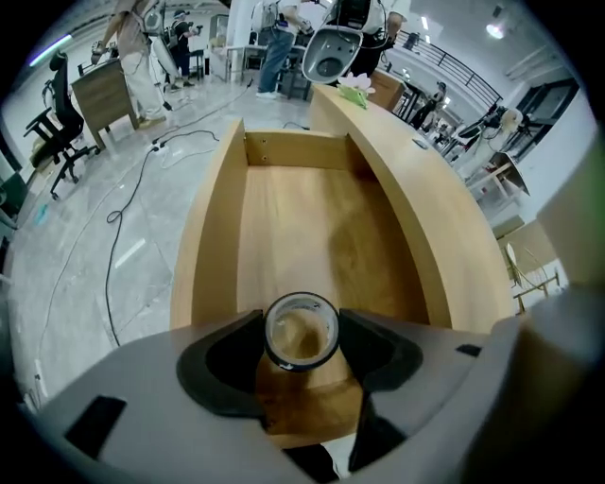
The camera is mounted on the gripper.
how much behind point 188,184 is point 270,119
a) 19.4 inches b) 11.2 inches
a) 19.4 inches
Between point 232,140 and point 270,119, what's the distance?
a) 53.9 inches b) 76.0 inches
a) 53.9 inches
Okay, point 251,114 versus point 232,140: which one's closer to the camera?
a) point 232,140 b) point 251,114
a) point 232,140
Find the distance between point 238,138 and the camera.
a) 13.5 inches b) 6.3 inches c) 3.0 inches d) 28.7 inches
b) 6.3 inches
is point 306,134 more distant from the lens than point 253,111
a) Yes b) No
b) No
What's the as-the-crow-flies distance from point 251,114 to point 253,111?
a) 5.1 inches b) 2.0 inches c) 1.3 inches d) 3.2 inches
a) 5.1 inches
How far would I have to move to get from point 306,134 to point 188,184 in a straight line?
a) 26.7 inches b) 15.5 inches
a) 26.7 inches
